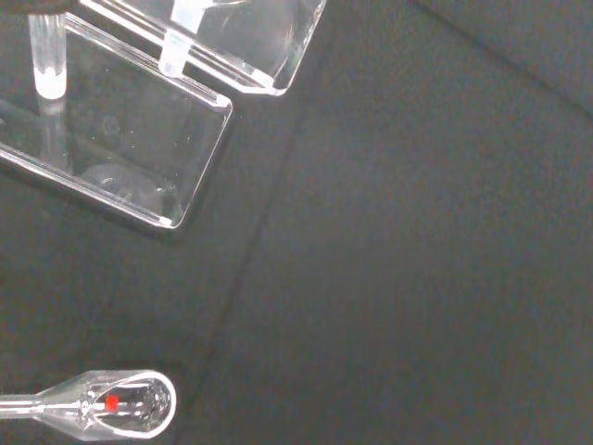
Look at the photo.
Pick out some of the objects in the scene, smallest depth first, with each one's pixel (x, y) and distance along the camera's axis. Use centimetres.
- clear plastic box: [252, 46]; 18.3 cm
- clear glass funnel: [92, 405]; 29.7 cm
- small red cube: [111, 404]; 31.4 cm
- clear plastic box: [140, 142]; 35.0 cm

